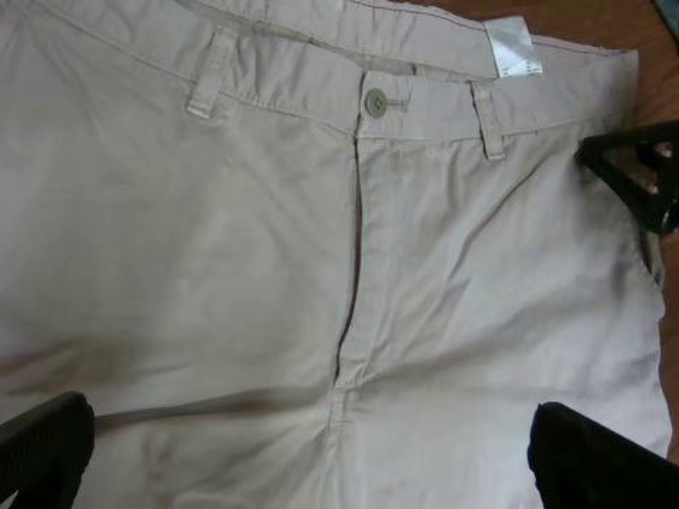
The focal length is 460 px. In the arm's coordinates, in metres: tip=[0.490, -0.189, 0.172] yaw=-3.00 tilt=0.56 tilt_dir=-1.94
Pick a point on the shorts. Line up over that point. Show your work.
Shorts: at (320, 269)
Spot straight below the gripper: (221, 321)
Gap right in the image: about 0.059 m
Gap up in the image: about 0.031 m
Image right, in the arm's axes = (cos(yaw), sin(yaw)) = (cos(-3.00), sin(-3.00)) = (-0.990, -0.141)
Image up, in the arm's axes = (-sin(yaw), cos(yaw)) = (0.141, -0.990)
Move = gap right * image right + gap up * image up = 0.059 * (-0.990, -0.141) + 0.031 * (0.141, -0.990) = (-0.054, -0.039) m
New position = tip + move = (0.490, -0.189) + (-0.054, -0.039) = (0.436, -0.228) m
Distance to move = sqrt((-0.054)^2 + (-0.039)^2) = 0.067 m
Lined up already (within 0.02 m)? 0.067 >= 0.02, so no
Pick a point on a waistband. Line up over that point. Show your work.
Waistband: at (323, 50)
Spot straight below the gripper: (221, 321)
Gap right in the image: about 0.058 m
Gap up in the image: about 0.165 m
Image right, in the arm's axes = (cos(yaw), sin(yaw)) = (cos(-3.00), sin(-3.00)) = (-0.990, -0.141)
Image up, in the arm's axes = (-sin(yaw), cos(yaw)) = (0.141, -0.990)
Move = gap right * image right + gap up * image up = 0.058 * (-0.990, -0.141) + 0.165 * (0.141, -0.990) = (-0.034, -0.172) m
New position = tip + move = (0.490, -0.189) + (-0.034, -0.172) = (0.456, -0.361) m
Distance to move = sqrt((-0.034)^2 + (-0.172)^2) = 0.175 m
Lined up already (within 0.02 m)? 0.175 >= 0.02, so no
